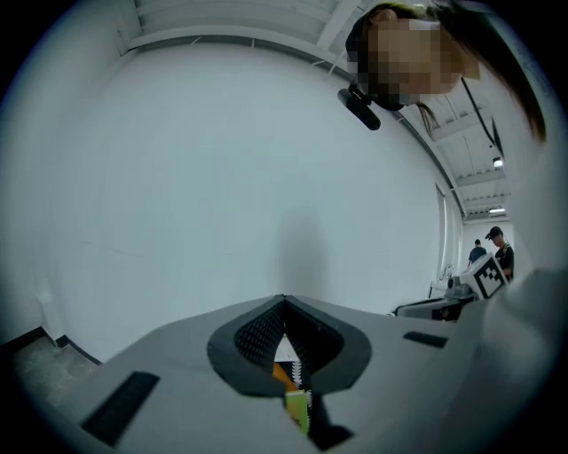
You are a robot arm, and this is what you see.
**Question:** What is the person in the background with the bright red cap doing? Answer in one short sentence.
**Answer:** The cap on the person in the background is black, not bright red, and the person is standing.

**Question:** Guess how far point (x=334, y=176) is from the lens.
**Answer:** 25.6 inches

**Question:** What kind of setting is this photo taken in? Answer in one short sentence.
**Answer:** It is an indoor room with plain white walls and a high ceiling with beams.

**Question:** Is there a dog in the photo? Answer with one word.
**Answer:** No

